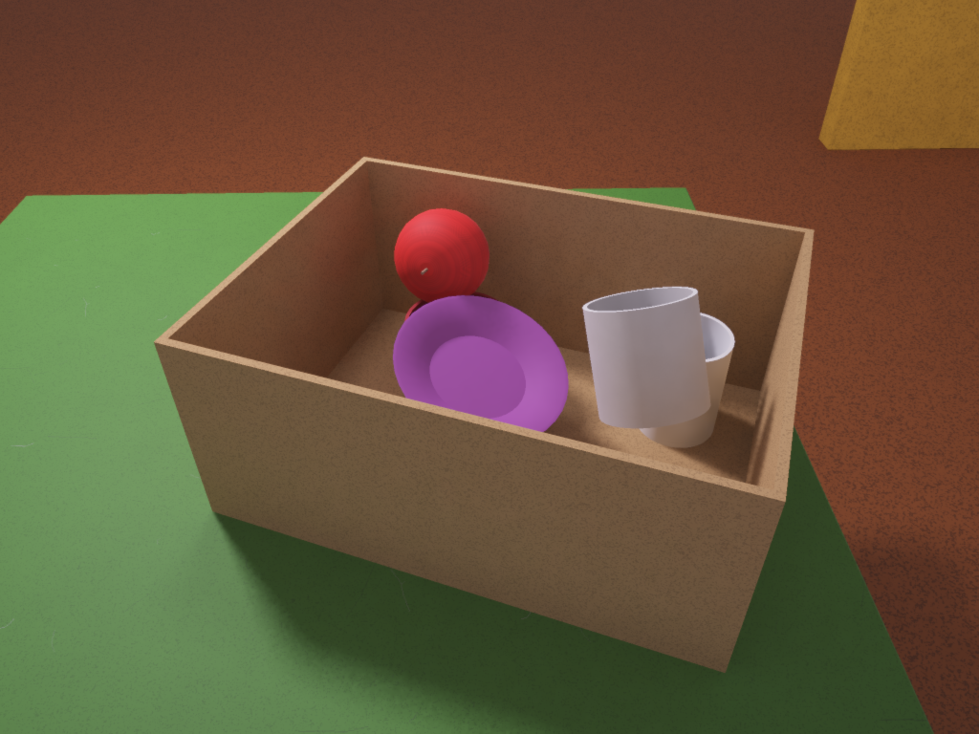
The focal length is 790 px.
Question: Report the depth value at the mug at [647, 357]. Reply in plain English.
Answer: The camera sees the mug at [647, 357] at a depth of 52.1 centimetres.

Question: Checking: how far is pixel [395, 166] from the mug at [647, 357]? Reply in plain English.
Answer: distance from pixel [395, 166] to the mug at [647, 357] is roughly 33.0 centimetres

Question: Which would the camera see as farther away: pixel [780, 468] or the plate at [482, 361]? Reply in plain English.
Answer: Seen from the camera, of pixel [780, 468] and the plate at [482, 361] the further one is the plate at [482, 361].

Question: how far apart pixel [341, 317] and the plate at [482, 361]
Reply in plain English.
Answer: A string stretched from pixel [341, 317] to the plate at [482, 361] would measure 17.9 centimetres.

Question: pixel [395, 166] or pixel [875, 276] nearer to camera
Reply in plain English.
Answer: Weighing pixel [395, 166] against pixel [875, 276] for camera distance, the nearer is pixel [395, 166].

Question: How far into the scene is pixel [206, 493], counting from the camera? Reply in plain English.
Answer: The depth of pixel [206, 493] is 61.5 centimetres.

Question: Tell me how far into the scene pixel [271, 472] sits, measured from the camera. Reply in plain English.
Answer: From where the picture was taken, pixel [271, 472] is about 56.5 centimetres away.

